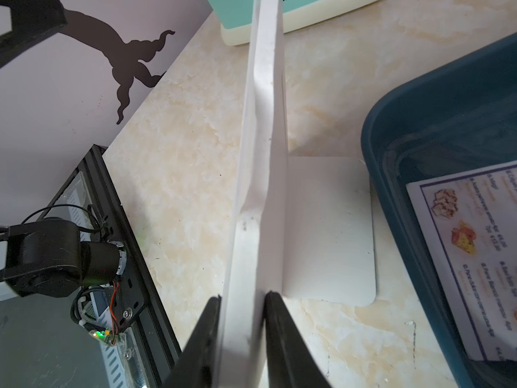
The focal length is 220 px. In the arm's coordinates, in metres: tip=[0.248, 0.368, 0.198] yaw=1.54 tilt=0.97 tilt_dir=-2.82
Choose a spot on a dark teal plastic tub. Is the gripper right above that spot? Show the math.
Dark teal plastic tub: at (487, 111)
Going straight down, the gripper lands at: (320, 296)
Gap right in the picture ≈ 0.179 m
Gap up in the picture ≈ 0.154 m
Picture right, in the arm's axes = (cos(yaw), sin(yaw)) = (cos(1.54), sin(1.54)) = (0.031, 1.000)
Picture up, in the arm's axes = (-sin(yaw), cos(yaw)) = (-1.000, 0.031)
Move = gap right · picture right + gap up · picture up = 0.179 · (0.031, 1.000) + 0.154 · (-1.000, 0.031) = (-0.148, 0.184) m
Goal = tip + move = (0.248, 0.368) + (-0.148, 0.184) = (0.100, 0.552) m
Distance to move = √((-0.148)² + 0.184²) = 0.236 m
Lined up (within 0.02 m)? 0.236 ≥ 0.02, so no
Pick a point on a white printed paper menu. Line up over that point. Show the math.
White printed paper menu: at (494, 214)
Going straight down, the gripper lands at: (320, 296)
Gap right in the picture ≈ 0.157 m
Gap up in the picture ≈ 0.064 m
Picture right, in the arm's axes = (cos(yaw), sin(yaw)) = (cos(1.54), sin(1.54)) = (0.031, 1.000)
Picture up, in the arm's axes = (-sin(yaw), cos(yaw)) = (-1.000, 0.031)
Move = gap right · picture right + gap up · picture up = 0.157 · (0.031, 1.000) + 0.064 · (-1.000, 0.031) = (-0.059, 0.159) m
Goal = tip + move = (0.248, 0.368) + (-0.059, 0.159) = (0.189, 0.527) m
Distance to move = √((-0.059)² + 0.159²) = 0.170 m
Lined up before moving (within 0.02 m)? 0.170 ≥ 0.02, so no
